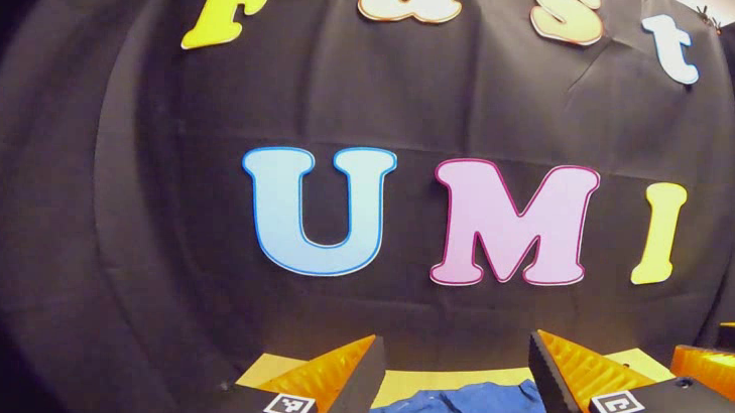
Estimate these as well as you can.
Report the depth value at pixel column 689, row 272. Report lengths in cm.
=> Maybe 59.0 cm.
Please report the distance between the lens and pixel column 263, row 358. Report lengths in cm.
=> I'd say 86.4 cm.
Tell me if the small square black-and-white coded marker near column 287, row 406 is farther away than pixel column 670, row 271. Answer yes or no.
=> no
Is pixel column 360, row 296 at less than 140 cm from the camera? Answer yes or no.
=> yes
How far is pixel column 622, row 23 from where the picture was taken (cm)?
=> That's 54.8 cm.
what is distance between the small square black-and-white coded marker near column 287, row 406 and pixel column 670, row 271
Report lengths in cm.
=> Approximately 105.7 cm.
